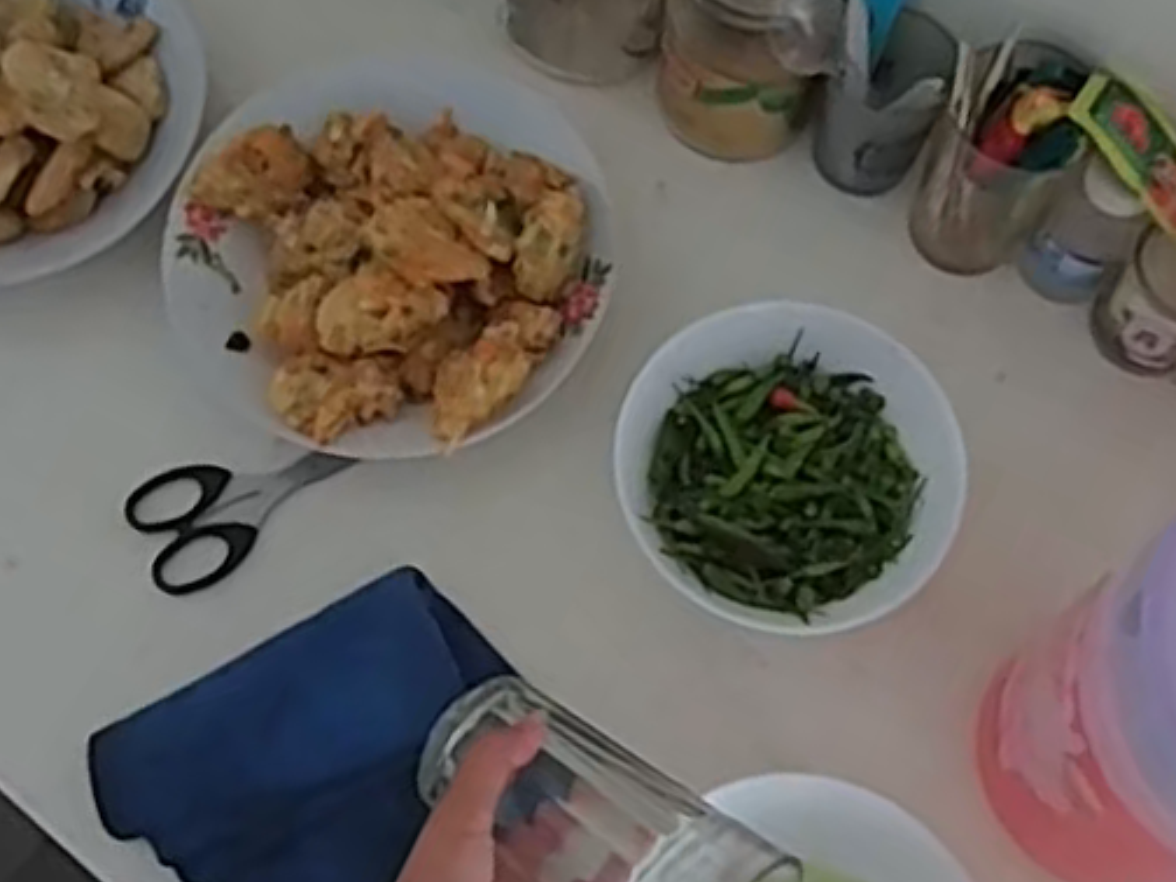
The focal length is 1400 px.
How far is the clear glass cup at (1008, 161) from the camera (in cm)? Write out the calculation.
Endpoints: (1042, 38), (957, 275)
Physical span ≈ 11.2 cm
Span in pixels = √((1042 − 957)² + (275 − 38)²) = 252 px
Distance from the camera = focal length × physical span / span in pixels = 1400 × 11.2 / 252 = 62.2 cm
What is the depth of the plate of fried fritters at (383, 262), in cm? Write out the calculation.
Endpoints: (162, 265), (610, 265)
Physical span ≈ 20.6 cm
Span in pixels = 610 − 162 = 448 px
Distance from the camera = focal length × physical span / span in pixels = 1400 × 20.6 / 448 = 64.4 cm
